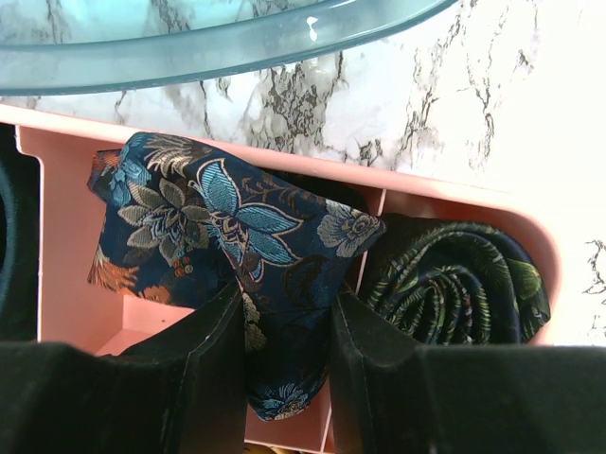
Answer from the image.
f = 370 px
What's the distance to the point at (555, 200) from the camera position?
Maybe 0.194 m.
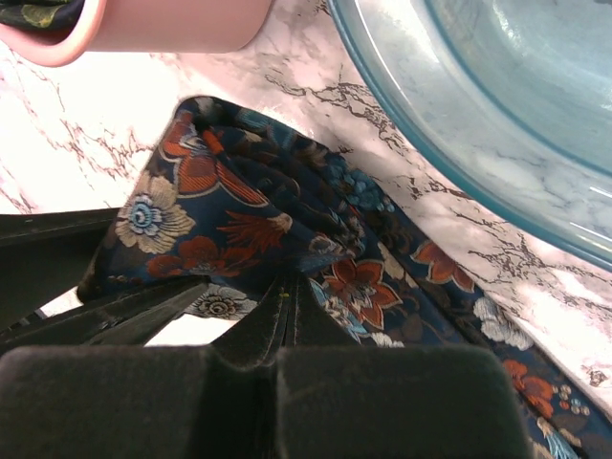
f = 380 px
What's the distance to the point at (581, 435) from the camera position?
Maybe 0.145 m.
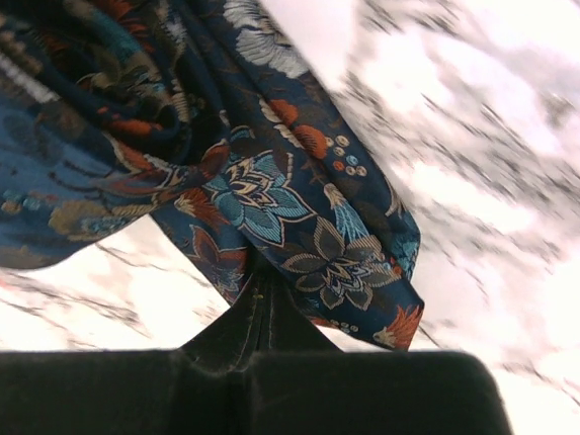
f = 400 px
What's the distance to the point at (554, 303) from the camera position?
Maybe 0.134 m.
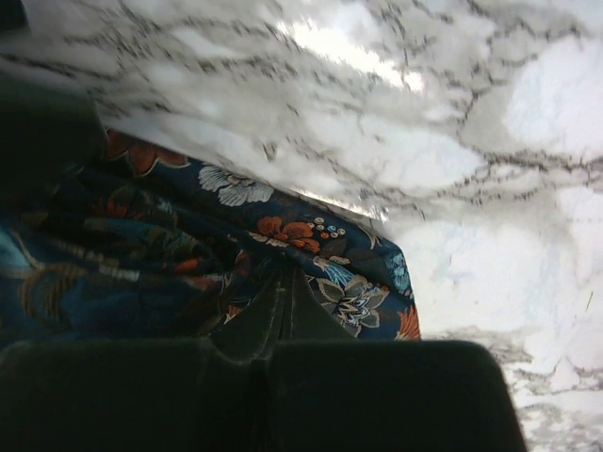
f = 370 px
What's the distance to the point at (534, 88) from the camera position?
Maybe 0.140 m.
